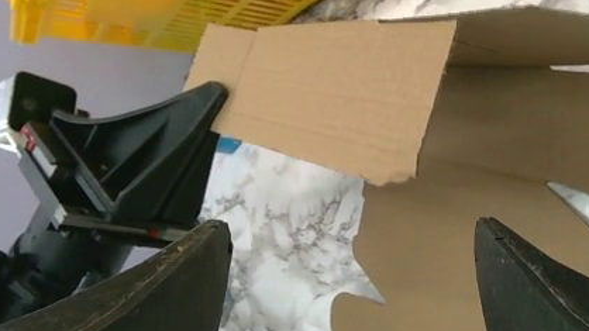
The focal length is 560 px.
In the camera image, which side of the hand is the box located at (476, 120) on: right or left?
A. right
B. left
A
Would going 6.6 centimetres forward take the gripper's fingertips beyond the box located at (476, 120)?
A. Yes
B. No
B
